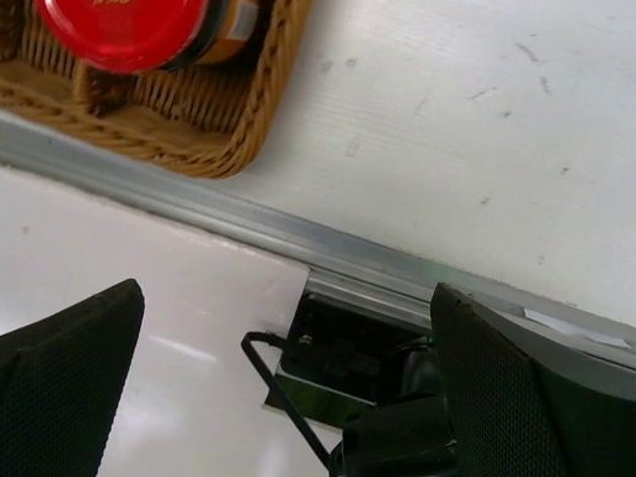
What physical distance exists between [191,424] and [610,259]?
34.5cm

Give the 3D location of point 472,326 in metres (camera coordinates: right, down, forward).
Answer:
(0.035, 0.020, 0.111)

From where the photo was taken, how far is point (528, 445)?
0.273ft

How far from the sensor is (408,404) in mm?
256

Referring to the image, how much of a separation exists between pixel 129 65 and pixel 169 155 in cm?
10.0

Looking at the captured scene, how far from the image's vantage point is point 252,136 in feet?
0.843

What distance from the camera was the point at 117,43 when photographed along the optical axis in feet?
0.553

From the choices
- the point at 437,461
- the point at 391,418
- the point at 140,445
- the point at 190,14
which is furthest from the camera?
the point at 140,445

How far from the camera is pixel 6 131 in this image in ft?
1.120

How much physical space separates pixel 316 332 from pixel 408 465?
0.469 feet

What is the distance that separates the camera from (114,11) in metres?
0.165

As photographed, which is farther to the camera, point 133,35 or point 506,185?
point 506,185

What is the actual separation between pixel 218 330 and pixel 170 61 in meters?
0.241

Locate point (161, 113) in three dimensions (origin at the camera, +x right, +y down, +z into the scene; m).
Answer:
(-0.101, -0.081, 0.311)

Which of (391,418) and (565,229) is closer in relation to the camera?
(391,418)

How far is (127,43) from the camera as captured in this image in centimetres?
16.8

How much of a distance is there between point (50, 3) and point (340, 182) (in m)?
0.197

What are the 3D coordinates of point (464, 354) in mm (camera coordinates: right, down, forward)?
(35, 28, 117)

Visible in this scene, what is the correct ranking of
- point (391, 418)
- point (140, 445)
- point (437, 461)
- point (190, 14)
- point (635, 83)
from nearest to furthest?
point (190, 14)
point (437, 461)
point (391, 418)
point (635, 83)
point (140, 445)

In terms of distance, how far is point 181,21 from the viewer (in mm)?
164

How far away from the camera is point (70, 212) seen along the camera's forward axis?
13.87 inches

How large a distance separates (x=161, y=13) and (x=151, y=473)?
1.359 ft

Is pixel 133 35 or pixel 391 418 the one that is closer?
pixel 133 35
